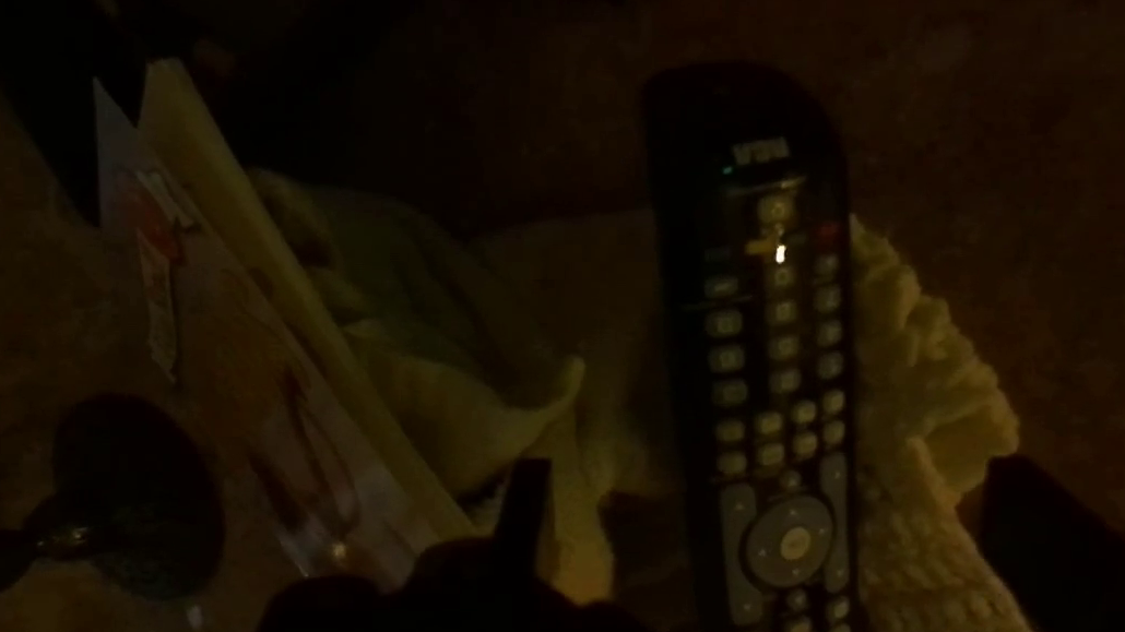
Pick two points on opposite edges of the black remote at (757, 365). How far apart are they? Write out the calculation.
Actual size: about 4.6 cm
Edges: (670, 374), (854, 356)
Apparent size = sqrt((854 - 670)^2 + (374 - 356)^2) = 185 px
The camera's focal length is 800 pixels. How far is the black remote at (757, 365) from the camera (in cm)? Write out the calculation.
Distance from the camera = focal length * actual size / apparent size = 800 * 4.6 / 185 = 19.9 cm
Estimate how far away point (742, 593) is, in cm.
20.3
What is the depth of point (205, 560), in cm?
34.4
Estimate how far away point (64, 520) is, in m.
0.318
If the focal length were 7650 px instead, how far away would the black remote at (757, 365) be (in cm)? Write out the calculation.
Distance from the camera = focal length * actual size / apparent size = 7650 * 4.6 / 185 = 190.2 cm
